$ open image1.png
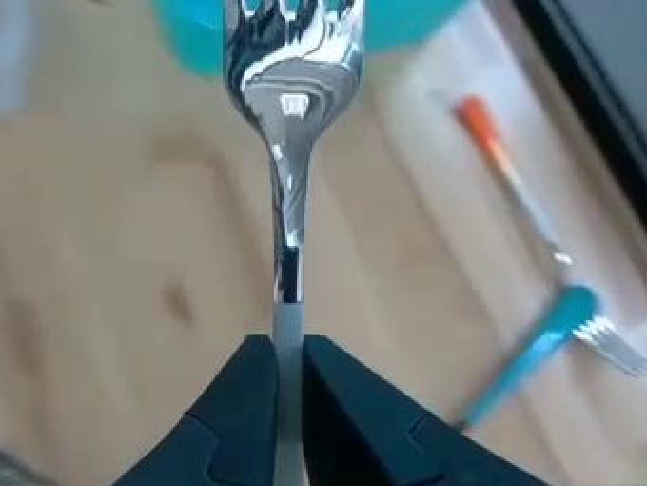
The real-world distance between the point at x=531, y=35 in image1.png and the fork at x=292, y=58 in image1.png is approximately 358 millimetres.
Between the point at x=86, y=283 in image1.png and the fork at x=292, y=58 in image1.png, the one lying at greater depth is the point at x=86, y=283 in image1.png.
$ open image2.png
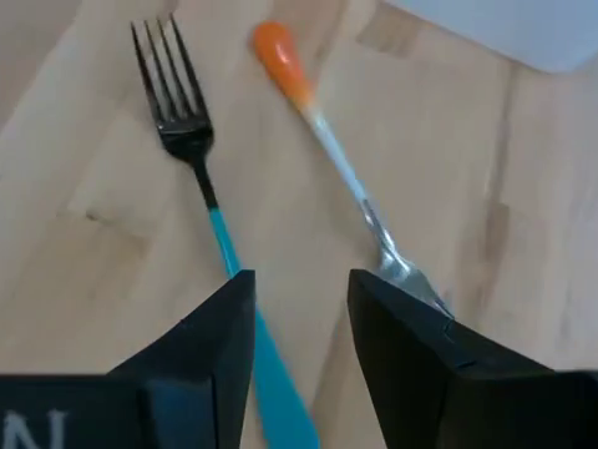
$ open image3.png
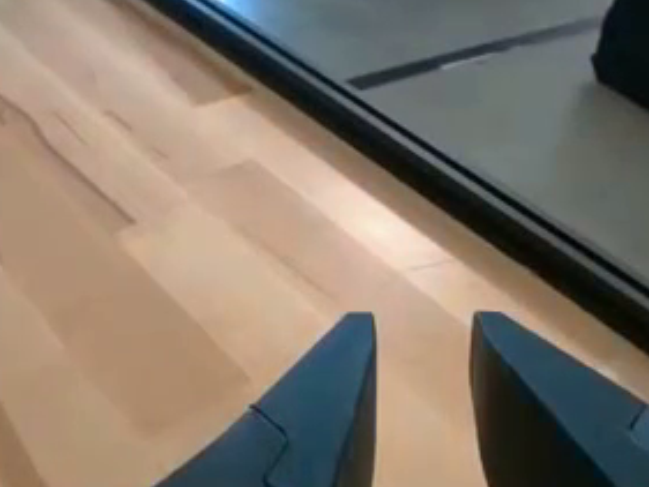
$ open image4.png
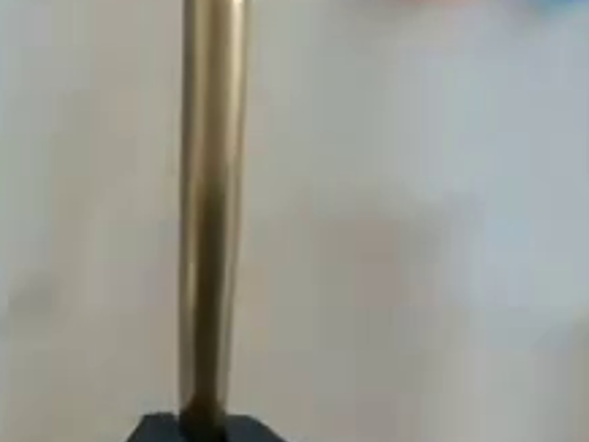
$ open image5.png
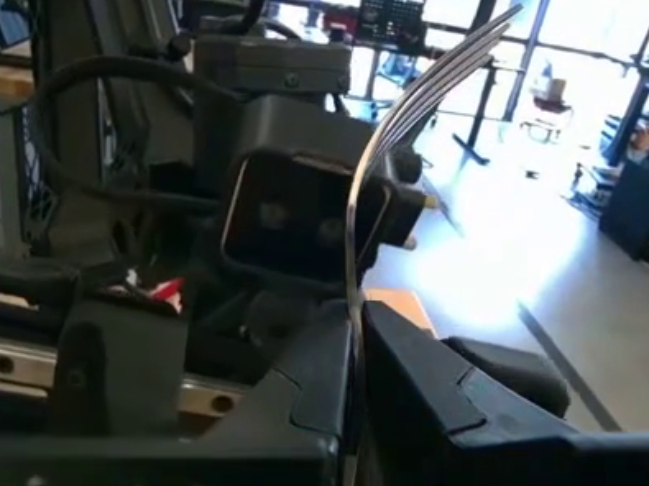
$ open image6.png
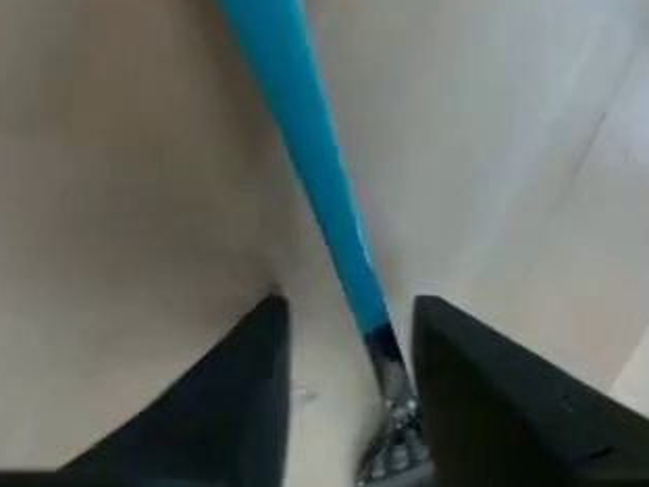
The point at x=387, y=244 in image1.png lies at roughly 323 millimetres from the camera.
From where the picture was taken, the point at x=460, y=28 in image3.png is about 2552 millimetres away.
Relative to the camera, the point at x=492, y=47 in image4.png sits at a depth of 218 millimetres.
